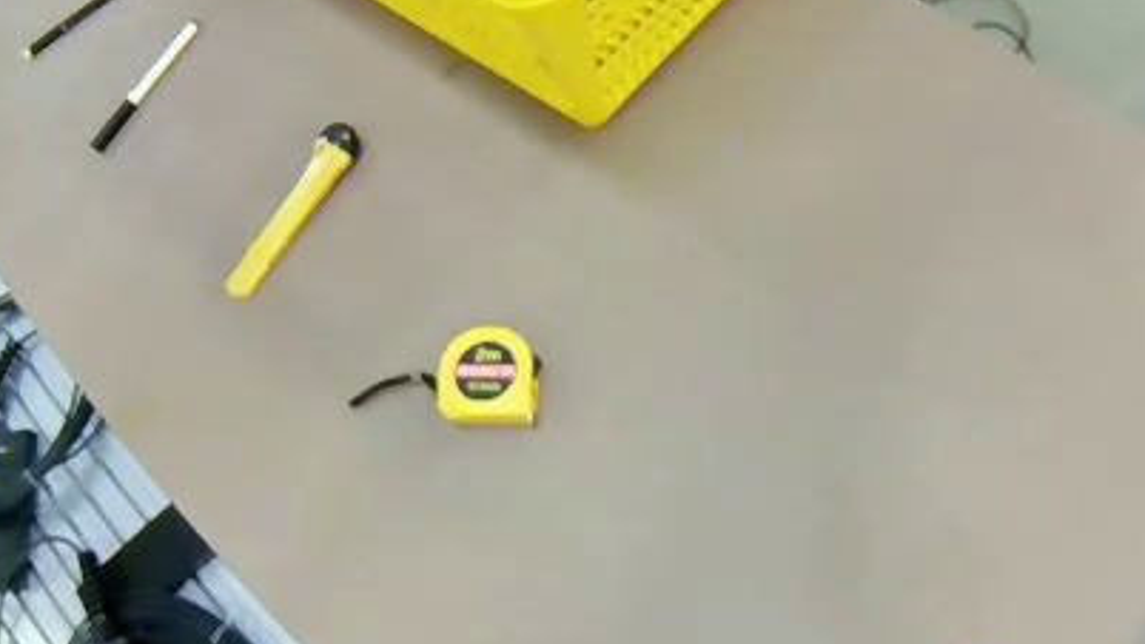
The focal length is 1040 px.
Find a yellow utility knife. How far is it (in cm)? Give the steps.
Pixel: (297, 212)
Edges: (243, 297), (350, 128)
Size in the image = √((350 − 243)² + (297 − 128)²) = 200 px
Actual size ≈ 14.1 cm
Distance = focal length × actual size / size in the image = 1040 × 14.1 / 200 = 73.3 cm
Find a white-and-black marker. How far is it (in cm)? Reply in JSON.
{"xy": [143, 86], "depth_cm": 76.9}
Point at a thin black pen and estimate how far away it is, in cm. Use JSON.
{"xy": [78, 15], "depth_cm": 82.9}
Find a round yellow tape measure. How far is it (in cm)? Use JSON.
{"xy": [488, 377], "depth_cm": 61.0}
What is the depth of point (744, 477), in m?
0.59
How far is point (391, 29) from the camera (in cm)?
75.0
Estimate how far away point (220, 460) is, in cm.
64.4
